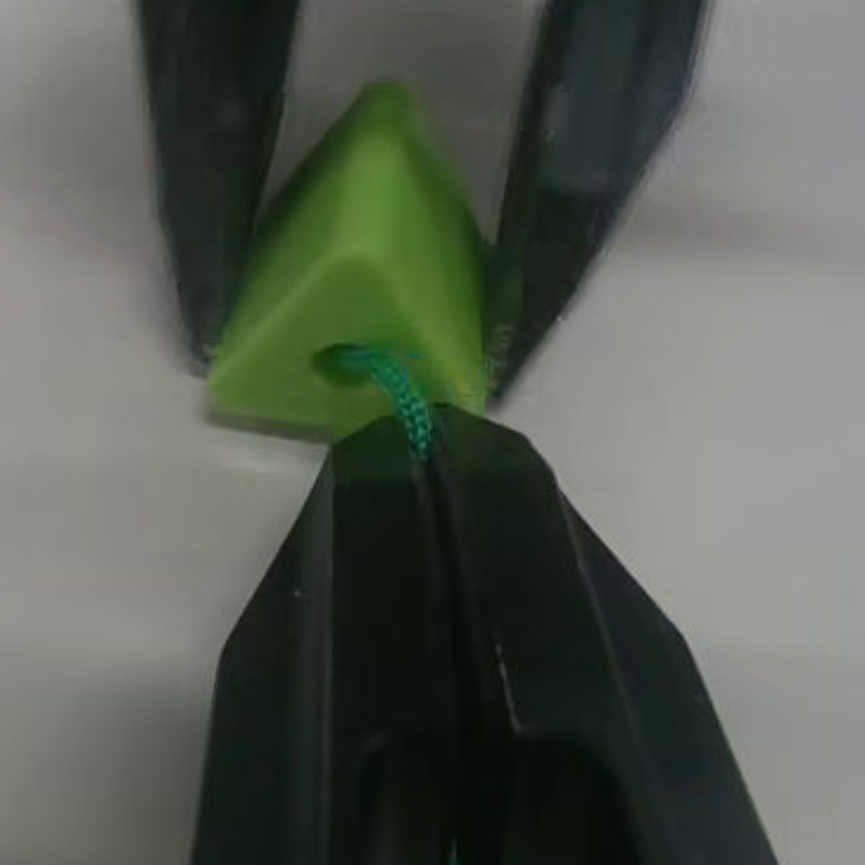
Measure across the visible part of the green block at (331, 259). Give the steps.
Actual size ≈ 2.7 cm
Endpoints: (250, 261), (481, 256)
Size in pixels = sqrt((481 - 250)^2 + (261 - 256)^2) = 231 px
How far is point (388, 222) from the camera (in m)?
0.098
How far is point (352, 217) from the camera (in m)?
0.098
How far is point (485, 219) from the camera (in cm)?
11.7
